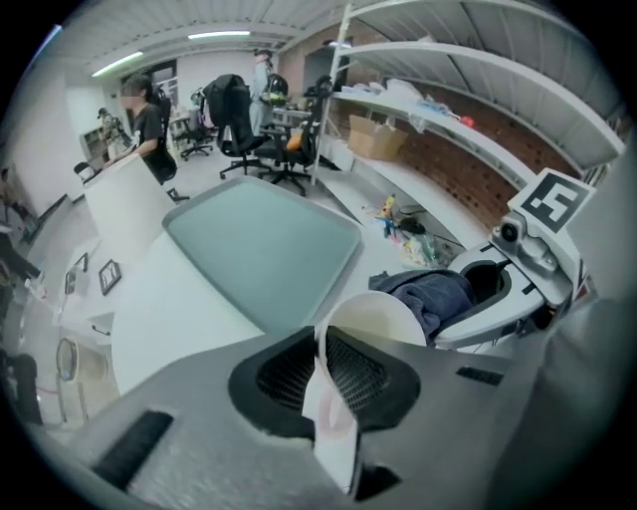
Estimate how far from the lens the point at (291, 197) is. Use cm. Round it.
32
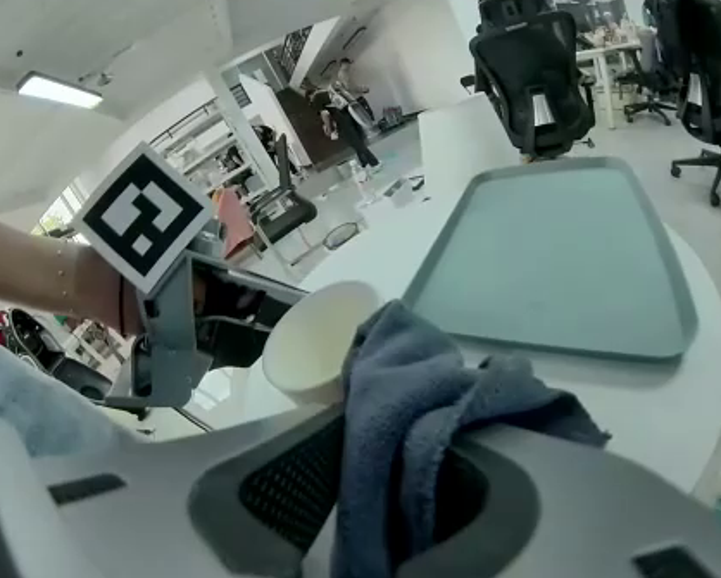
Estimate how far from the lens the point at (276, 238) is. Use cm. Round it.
170
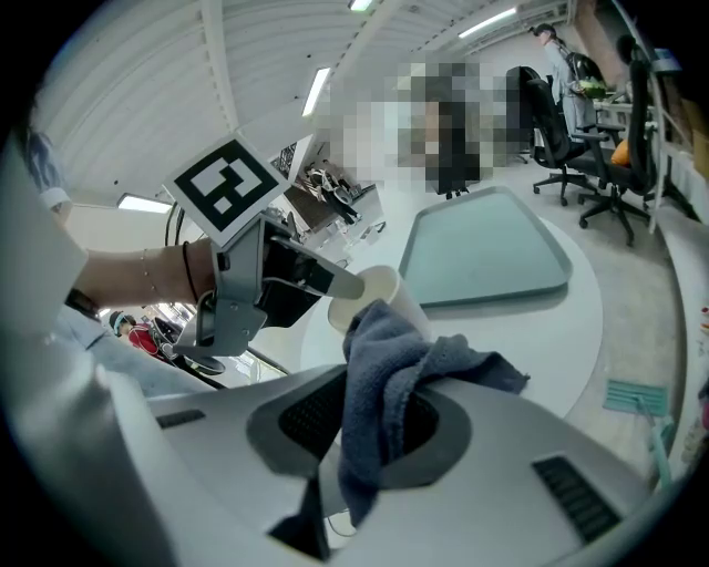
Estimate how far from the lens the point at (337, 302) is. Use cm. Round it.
18
